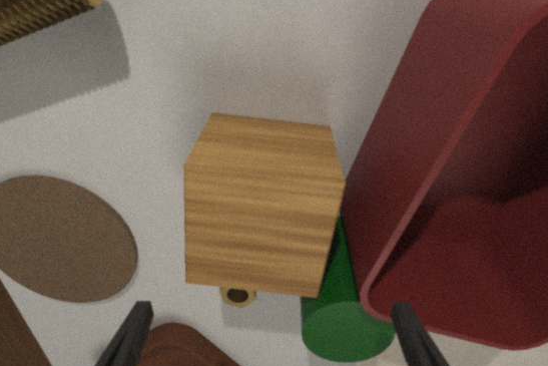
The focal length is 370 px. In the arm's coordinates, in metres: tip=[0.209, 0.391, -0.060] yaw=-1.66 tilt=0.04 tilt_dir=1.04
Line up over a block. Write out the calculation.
Block: at (260, 205)
Where the gripper would land: (275, 243)
Offset right in the picture ≈ -0.006 m
Offset up in the picture ≈ 0.018 m
Picture right, in the arm's axes = (cos(yaw), sin(yaw)) = (cos(-1.66), sin(-1.66)) = (-0.089, -0.996)
Picture up, in the arm's axes = (-sin(yaw), cos(yaw)) = (0.996, -0.089)
Move = offset right × picture right + offset up × picture up = -0.006 × (-0.089, -0.996) + 0.018 × (0.996, -0.089) = (0.018, 0.004) m
Target = tip + move = (0.209, 0.391) + (0.018, 0.004) = (0.227, 0.395) m
Distance to move = √(0.018² + 0.004²) = 0.018 m
Lined up to begin with (within 0.02 m)? 0.018 < 0.02, so yes
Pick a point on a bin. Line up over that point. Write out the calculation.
Bin: at (498, 179)
Where the gripper would land: (275, 243)
Offset right in the picture ≈ 0.105 m
Offset up in the picture ≈ 0.000 m
Picture right, in the arm's axes = (cos(yaw), sin(yaw)) = (cos(-1.66), sin(-1.66)) = (-0.089, -0.996)
Picture up, in the arm's axes = (-sin(yaw), cos(yaw)) = (0.996, -0.089)
Move = offset right × picture right + offset up × picture up = 0.105 × (-0.089, -0.996) + 0.000 × (0.996, -0.089) = (-0.009, -0.105) m
Target = tip + move = (0.209, 0.391) + (-0.009, -0.105) = (0.200, 0.286) m
Distance to move = √((-0.009)² + (-0.105)²) = 0.105 m
Lined up to begin with (within 0.02 m)? 0.105 ≥ 0.02, so no
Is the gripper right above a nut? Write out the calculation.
Nut: at (237, 297)
Where the gripper would land: (275, 243)
Offset right in the picture ≈ -0.024 m
Offset up in the picture ≈ -0.082 m
Picture right, in the arm's axes = (cos(yaw), sin(yaw)) = (cos(-1.66), sin(-1.66)) = (-0.089, -0.996)
Picture up, in the arm's axes = (-sin(yaw), cos(yaw)) = (0.996, -0.089)
Move = offset right × picture right + offset up × picture up = -0.024 × (-0.089, -0.996) + (-0.082) × (0.996, -0.089) = (-0.080, 0.031) m
Target = tip + move = (0.209, 0.391) + (-0.080, 0.031) = (0.129, 0.422) m
Distance to move = √((-0.080)² + 0.031²) = 0.086 m
Lined up (within 0.02 m)? 0.086 ≥ 0.02, so no
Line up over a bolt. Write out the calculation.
Bolt: at (20, 3)
Where the gripper would land: (275, 243)
Offset right in the picture ≈ -0.087 m
Offset up in the picture ≈ 0.079 m
Picture right, in the arm's axes = (cos(yaw), sin(yaw)) = (cos(-1.66), sin(-1.66)) = (-0.089, -0.996)
Picture up, in the arm's axes = (-sin(yaw), cos(yaw)) = (0.996, -0.089)
Move = offset right × picture right + offset up × picture up = -0.087 × (-0.089, -0.996) + 0.079 × (0.996, -0.089) = (0.086, 0.080) m
Target = tip + move = (0.209, 0.391) + (0.086, 0.080) = (0.295, 0.471) m
Distance to move = √(0.086² + 0.080²) = 0.117 m
Lined up to begin with (within 0.02 m)? 0.117 ≥ 0.02, so no
